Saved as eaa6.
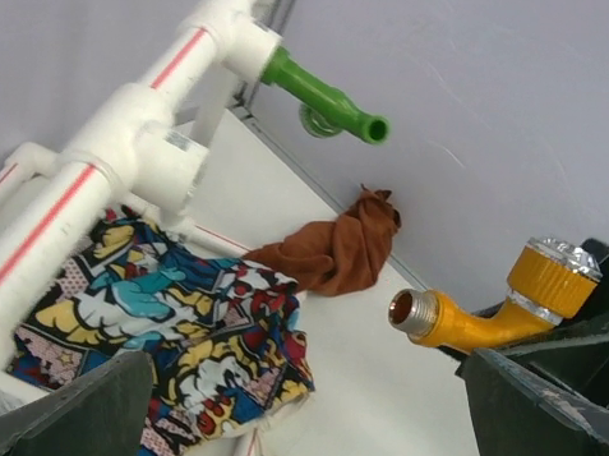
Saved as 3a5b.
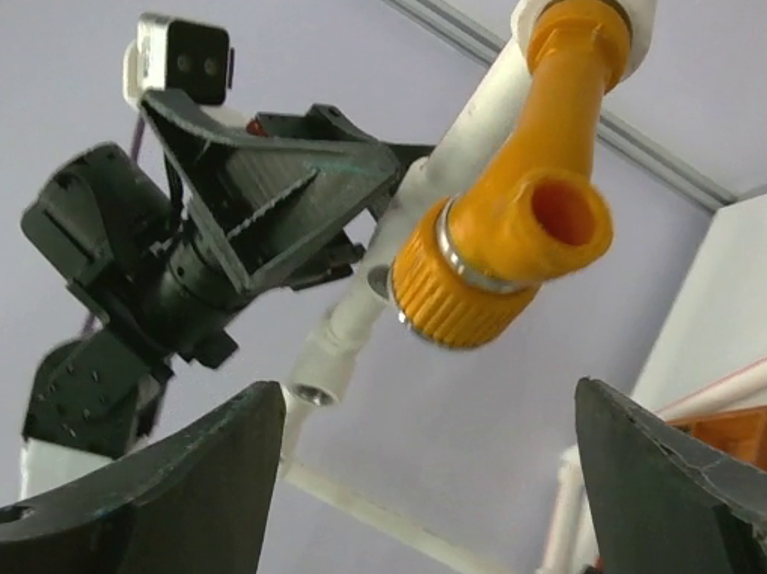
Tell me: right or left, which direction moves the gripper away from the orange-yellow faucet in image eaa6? Left
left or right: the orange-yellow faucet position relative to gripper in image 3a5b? Right
